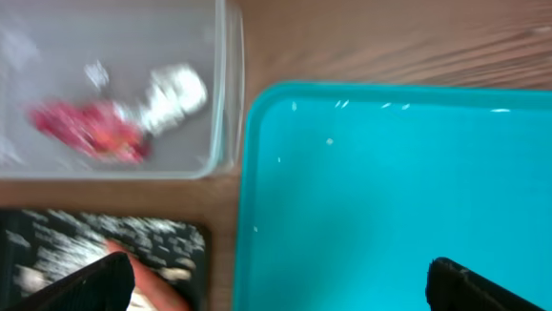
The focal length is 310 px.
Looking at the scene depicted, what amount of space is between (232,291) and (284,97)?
217 millimetres

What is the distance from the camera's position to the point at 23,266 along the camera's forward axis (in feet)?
1.193

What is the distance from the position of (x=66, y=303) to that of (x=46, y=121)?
341 mm

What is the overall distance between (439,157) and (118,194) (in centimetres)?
35.8

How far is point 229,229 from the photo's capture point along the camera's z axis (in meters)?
0.341

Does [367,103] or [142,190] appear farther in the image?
[142,190]

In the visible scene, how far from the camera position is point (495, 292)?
0.069 metres

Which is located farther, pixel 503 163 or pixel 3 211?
pixel 3 211

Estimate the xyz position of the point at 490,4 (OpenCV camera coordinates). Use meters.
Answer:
(0.229, -0.161, 0.326)

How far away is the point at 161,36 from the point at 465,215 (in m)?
0.386

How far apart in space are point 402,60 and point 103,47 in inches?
13.61

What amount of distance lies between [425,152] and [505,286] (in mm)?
154

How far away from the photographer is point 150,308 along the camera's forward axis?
0.331 metres

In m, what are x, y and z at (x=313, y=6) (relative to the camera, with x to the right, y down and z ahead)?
(0.042, -0.168, 0.349)

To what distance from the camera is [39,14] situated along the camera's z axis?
1.187ft

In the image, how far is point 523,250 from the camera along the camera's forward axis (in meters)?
0.301

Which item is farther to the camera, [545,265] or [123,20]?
[123,20]

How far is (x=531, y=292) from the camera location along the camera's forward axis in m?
0.297

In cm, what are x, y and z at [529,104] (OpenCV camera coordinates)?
(25.7, -5.2, 30.8)

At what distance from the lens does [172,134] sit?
0.353m

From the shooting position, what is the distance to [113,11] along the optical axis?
1.177 ft
